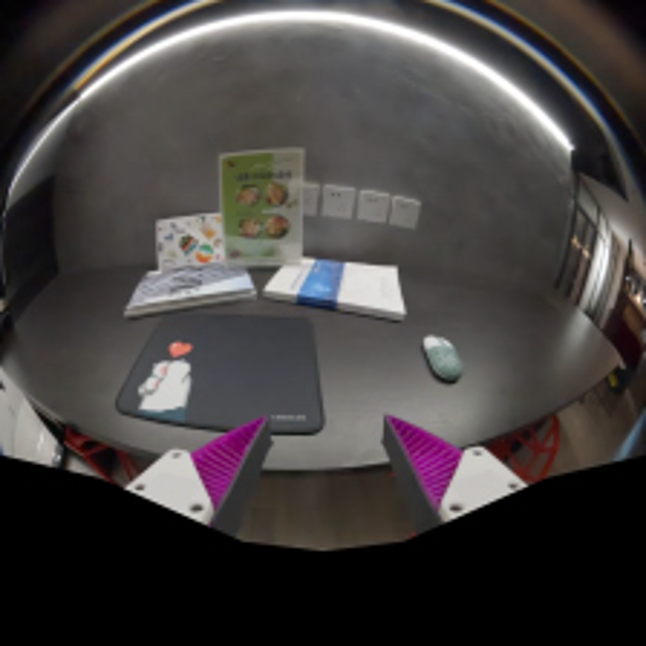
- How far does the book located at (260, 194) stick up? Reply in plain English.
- The book located at (260, 194) stands 31.1 cm high.
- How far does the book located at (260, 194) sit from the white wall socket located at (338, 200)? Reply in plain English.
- A string stretched from the white wall socket located at (338, 200) to the book located at (260, 194) would measure 21.8 cm.
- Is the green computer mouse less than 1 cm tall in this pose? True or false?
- false
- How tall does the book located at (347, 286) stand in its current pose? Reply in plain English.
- As it sits, the book located at (347, 286) is 3.6 cm tall.
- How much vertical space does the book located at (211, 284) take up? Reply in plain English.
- The book located at (211, 284) rises 2.7 cm from the tabletop.
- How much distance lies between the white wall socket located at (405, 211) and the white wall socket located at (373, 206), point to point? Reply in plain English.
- The distance of the white wall socket located at (405, 211) from the white wall socket located at (373, 206) is about 10.1 cm.
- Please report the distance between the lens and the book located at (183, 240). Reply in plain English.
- In this image, the depth of the book located at (183, 240) is roughly 60.8 cm.
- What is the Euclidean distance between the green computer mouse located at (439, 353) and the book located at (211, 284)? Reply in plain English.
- The estimated distance from the book located at (211, 284) to the green computer mouse located at (439, 353) is 50.1 cm.
